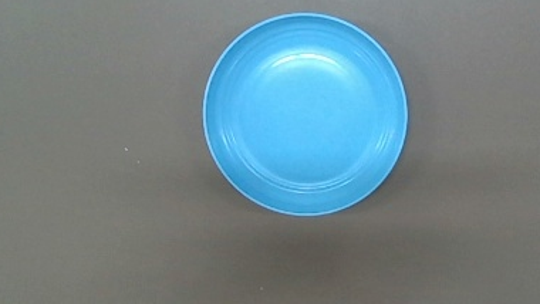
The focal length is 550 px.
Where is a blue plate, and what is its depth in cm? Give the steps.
Pixel: (303, 97)
Endpoints: (203, 114), (407, 114)
Apparent size = 407 - 203 = 204 px
Real size: about 19.6 cm
Distance = focal length * real size / apparent size = 550 * 19.6 / 204 = 52.8 cm
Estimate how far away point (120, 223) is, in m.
0.576
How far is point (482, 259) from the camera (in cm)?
57.2
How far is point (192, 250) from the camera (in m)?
0.578
